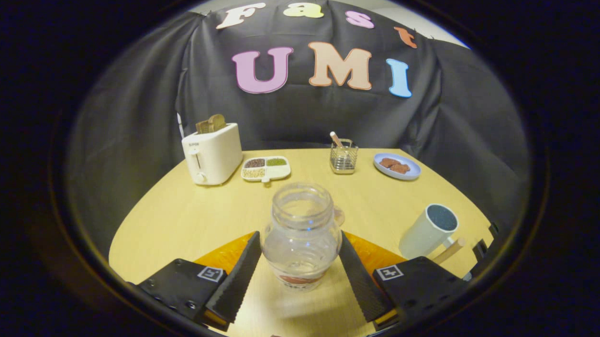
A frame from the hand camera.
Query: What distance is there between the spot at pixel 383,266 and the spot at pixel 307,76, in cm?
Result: roughly 76.2 cm
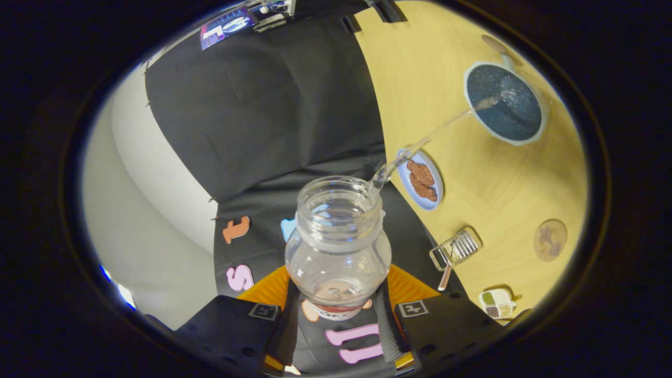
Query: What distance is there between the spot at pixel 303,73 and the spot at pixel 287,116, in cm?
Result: roughly 29.4 cm
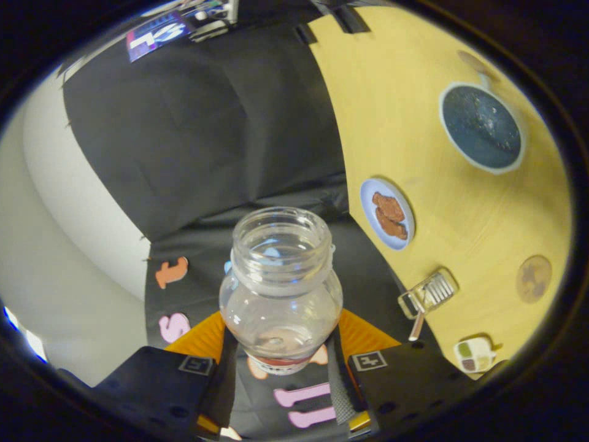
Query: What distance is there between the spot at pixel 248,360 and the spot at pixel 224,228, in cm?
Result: roughly 80.7 cm
